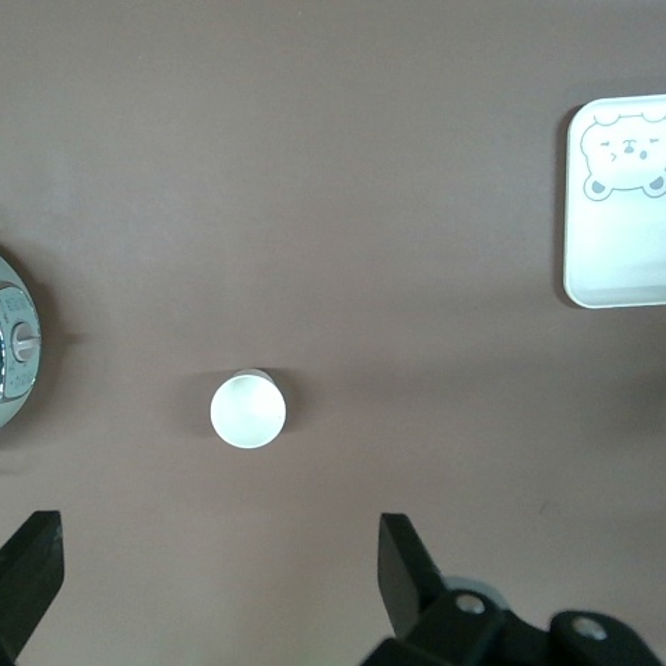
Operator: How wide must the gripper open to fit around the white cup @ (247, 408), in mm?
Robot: About 78mm
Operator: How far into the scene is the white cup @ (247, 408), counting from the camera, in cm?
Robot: About 54.8cm
